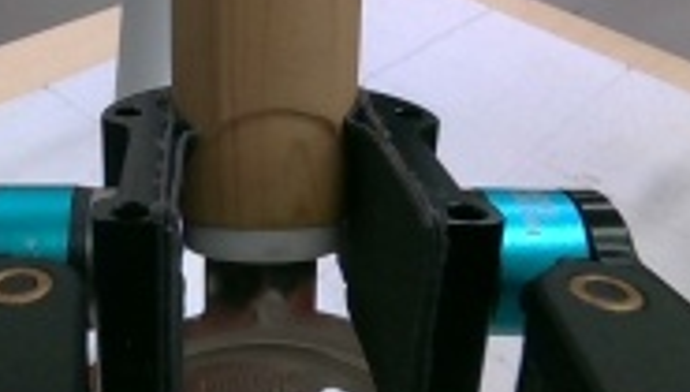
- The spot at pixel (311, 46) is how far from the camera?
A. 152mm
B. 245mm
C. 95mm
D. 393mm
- C
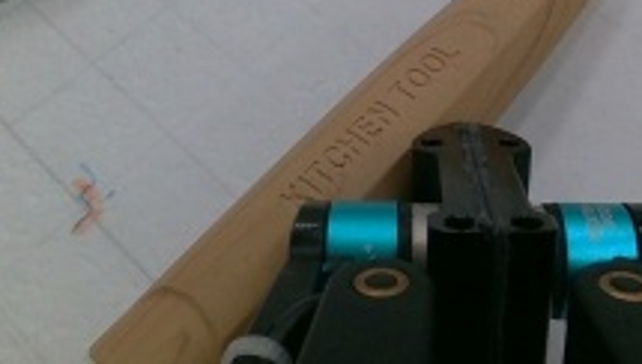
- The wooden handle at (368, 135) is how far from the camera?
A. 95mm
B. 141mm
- A
